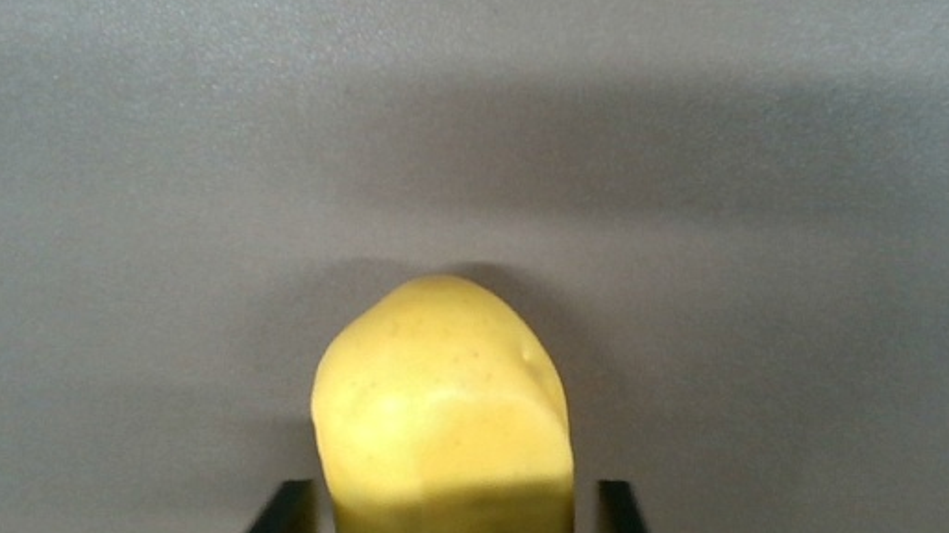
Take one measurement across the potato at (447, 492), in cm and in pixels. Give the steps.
Actual span ≈ 4.7 cm
Opposite edges: (336, 514), (572, 469)
Apparent span = √((572 − 336)² + (514 − 469)²) = 240 px
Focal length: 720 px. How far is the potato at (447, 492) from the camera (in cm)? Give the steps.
Distance from the camera = focal length × actual span ÷ apparent span = 720 × 4.7 ÷ 240 = 14.1 cm
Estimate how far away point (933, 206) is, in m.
0.162
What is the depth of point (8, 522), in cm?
18.7
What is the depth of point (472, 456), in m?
0.131
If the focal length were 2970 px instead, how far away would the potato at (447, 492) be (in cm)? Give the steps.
Distance from the camera = focal length × actual span ÷ apparent span = 2970 × 4.7 ÷ 240 = 58.2 cm
